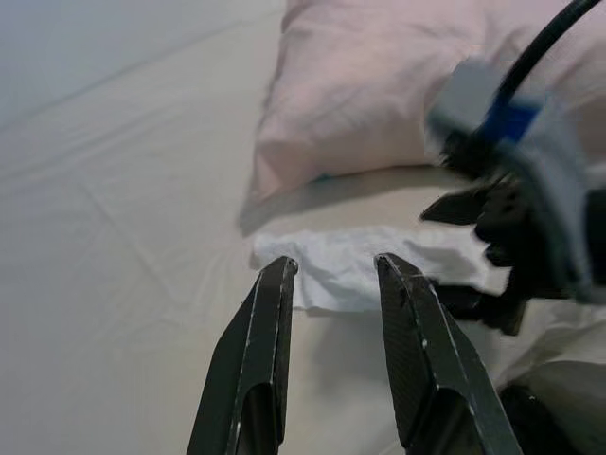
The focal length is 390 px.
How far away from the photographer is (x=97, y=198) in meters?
0.52

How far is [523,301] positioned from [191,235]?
1.056 feet

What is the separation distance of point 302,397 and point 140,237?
0.27 meters

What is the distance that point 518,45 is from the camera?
0.29m

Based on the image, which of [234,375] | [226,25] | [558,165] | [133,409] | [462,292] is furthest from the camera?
[226,25]

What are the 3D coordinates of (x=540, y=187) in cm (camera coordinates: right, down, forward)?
(10.2, -1.7, 16.7)

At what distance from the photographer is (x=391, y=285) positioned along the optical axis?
0.09 m

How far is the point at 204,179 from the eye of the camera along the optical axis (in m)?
0.49

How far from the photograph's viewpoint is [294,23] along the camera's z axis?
41.2cm

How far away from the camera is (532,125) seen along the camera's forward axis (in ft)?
0.51

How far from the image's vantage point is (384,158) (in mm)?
365

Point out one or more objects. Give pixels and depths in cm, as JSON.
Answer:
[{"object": "tissue", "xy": [345, 270], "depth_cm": 32.5}]

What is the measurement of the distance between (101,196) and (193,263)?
217 mm

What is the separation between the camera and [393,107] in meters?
0.32

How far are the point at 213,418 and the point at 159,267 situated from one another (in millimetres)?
367

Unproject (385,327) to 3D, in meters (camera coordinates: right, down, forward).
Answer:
(0.020, 0.025, 0.096)

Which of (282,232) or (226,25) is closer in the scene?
(282,232)

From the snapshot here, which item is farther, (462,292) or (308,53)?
(308,53)
